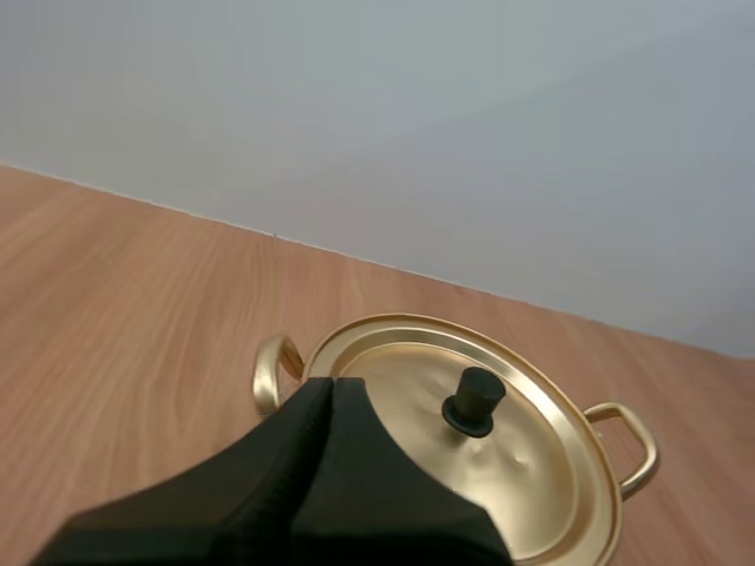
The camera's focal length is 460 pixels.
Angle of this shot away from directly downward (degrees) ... 61
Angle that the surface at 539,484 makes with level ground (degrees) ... 13
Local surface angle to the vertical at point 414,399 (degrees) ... 78
